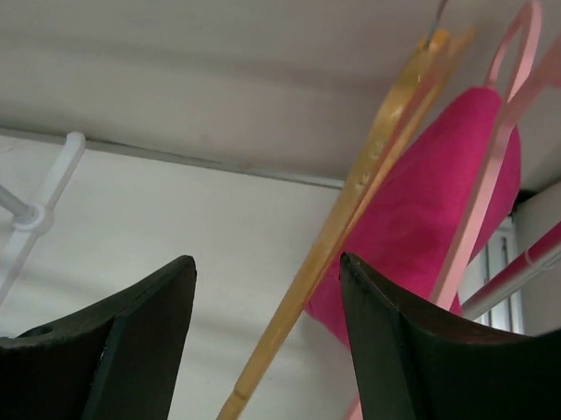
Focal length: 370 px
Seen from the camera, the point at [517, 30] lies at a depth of thirteen inches.
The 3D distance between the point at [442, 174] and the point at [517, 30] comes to six inches.
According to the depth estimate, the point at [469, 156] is twelve inches from the camera.
